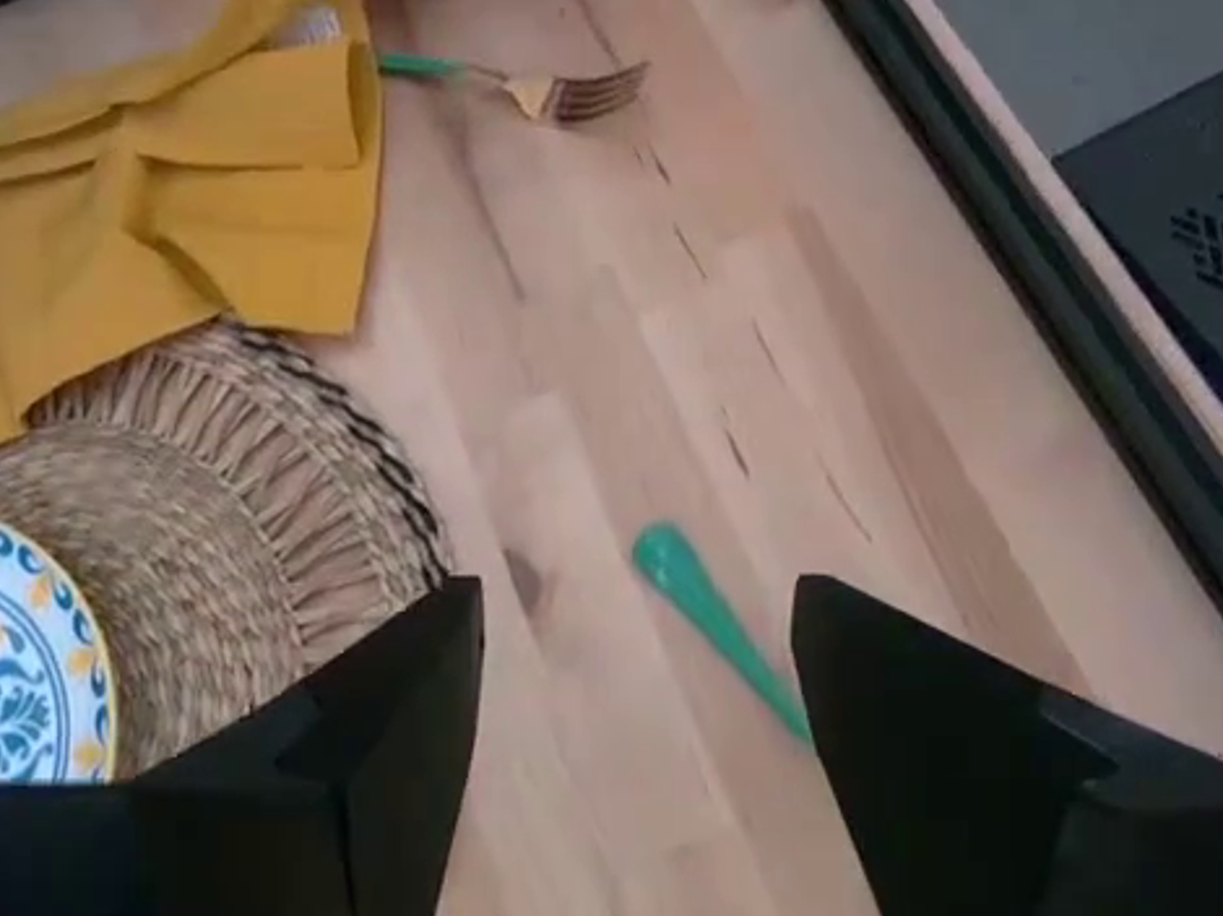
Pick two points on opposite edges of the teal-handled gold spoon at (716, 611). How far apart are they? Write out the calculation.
True span ≈ 7.6 cm
Opposite edges: (644, 535), (789, 688)
Span in the image = √((789 − 644)² + (688 − 535)²) = 211 px
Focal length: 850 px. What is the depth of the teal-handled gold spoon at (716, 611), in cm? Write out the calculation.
Distance = focal length × true span / span in the image = 850 × 7.6 / 211 = 30.6 cm
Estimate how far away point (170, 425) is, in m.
0.372
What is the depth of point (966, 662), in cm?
7.7
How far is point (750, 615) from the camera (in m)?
0.314
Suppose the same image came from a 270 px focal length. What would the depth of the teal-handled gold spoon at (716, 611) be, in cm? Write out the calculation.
Distance = focal length × true span / span in the image = 270 × 7.6 / 211 = 9.7 cm
